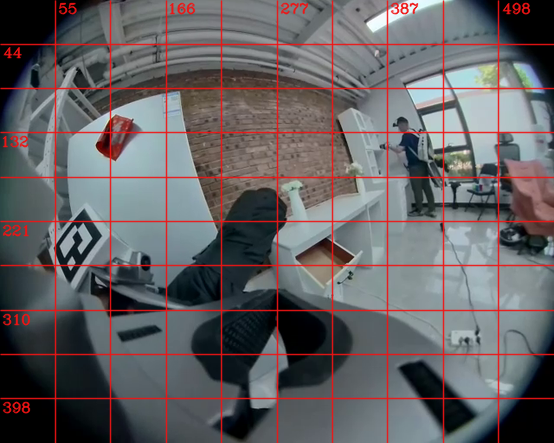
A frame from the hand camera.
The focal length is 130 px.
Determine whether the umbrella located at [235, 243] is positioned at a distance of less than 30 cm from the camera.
Yes
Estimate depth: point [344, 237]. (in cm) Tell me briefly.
About 132.0 cm.
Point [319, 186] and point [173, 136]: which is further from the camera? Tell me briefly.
My answer is point [319, 186].
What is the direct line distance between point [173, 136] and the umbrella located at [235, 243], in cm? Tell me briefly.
Just about 49.3 cm.
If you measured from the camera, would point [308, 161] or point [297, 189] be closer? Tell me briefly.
That would be point [297, 189].
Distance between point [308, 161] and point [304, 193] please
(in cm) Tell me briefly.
Estimated: 38.4 cm.
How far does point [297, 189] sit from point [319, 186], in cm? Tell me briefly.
It's about 75.5 cm.
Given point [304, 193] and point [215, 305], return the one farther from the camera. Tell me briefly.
Point [304, 193] is deeper.
